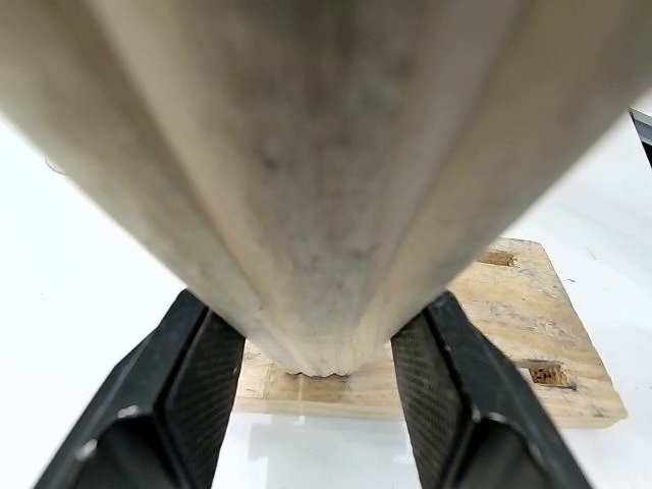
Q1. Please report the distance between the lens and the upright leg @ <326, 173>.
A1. 4.2 cm

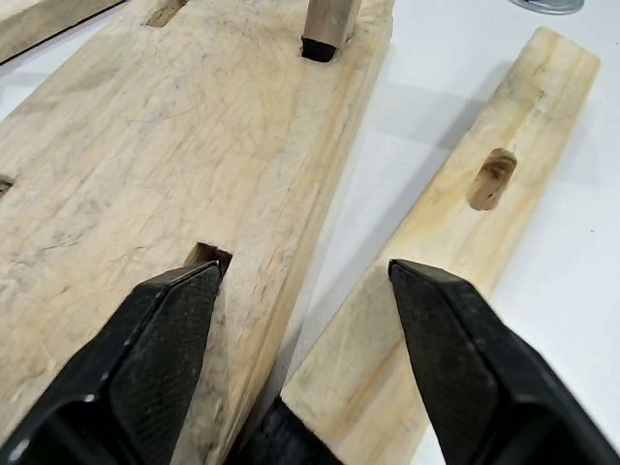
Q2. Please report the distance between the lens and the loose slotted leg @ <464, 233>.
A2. 11.1 cm

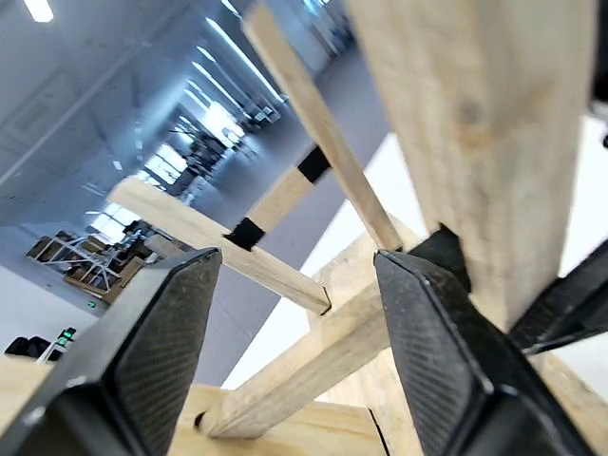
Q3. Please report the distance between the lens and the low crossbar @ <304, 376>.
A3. 11.7 cm

